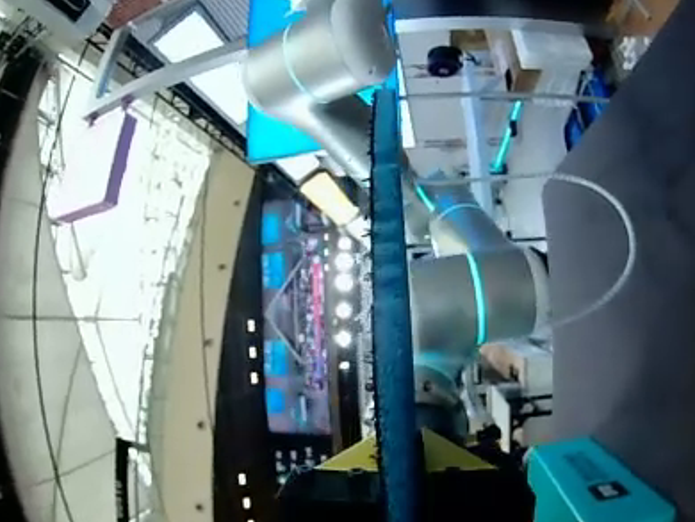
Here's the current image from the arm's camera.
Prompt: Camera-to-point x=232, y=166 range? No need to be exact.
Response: 6.3 m.

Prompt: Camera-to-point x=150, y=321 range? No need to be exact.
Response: 5.0 m.

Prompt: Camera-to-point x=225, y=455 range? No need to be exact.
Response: 5.4 m.

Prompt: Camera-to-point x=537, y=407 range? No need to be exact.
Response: 2.0 m.

